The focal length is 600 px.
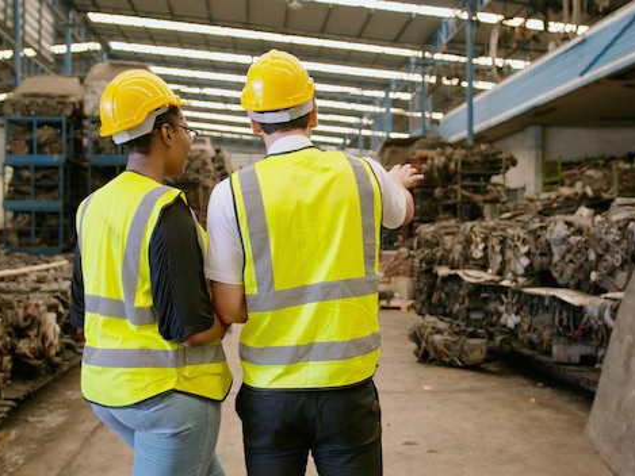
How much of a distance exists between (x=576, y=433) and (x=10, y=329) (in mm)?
4022

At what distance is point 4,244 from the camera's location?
31.4ft

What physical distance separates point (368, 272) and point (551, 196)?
8553mm

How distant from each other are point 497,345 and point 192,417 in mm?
4957

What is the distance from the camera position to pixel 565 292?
4721 mm

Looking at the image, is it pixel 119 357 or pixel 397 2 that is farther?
pixel 397 2

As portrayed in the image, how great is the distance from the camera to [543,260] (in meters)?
5.21

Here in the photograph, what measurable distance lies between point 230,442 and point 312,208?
9.20 feet

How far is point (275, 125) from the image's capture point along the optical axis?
1.59 meters

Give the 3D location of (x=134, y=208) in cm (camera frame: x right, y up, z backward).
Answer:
(-46, 7, -149)

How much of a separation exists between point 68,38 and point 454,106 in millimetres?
12293

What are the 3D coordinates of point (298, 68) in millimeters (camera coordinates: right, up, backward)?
(-50, 451, -1589)

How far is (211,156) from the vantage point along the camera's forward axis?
10.9 meters

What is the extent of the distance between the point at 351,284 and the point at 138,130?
0.72 metres

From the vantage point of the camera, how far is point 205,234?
1.60 meters

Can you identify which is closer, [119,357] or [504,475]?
[119,357]

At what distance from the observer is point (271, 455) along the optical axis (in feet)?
4.84

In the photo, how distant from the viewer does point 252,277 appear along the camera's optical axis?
1477 mm

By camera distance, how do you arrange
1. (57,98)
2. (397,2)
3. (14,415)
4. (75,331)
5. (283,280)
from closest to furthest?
(283,280) < (14,415) < (75,331) < (57,98) < (397,2)

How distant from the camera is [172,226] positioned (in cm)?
144

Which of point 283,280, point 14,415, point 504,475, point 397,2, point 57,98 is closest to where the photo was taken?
point 283,280

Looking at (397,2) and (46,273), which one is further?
(397,2)

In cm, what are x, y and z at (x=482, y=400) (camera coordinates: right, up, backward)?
(134, -132, -488)
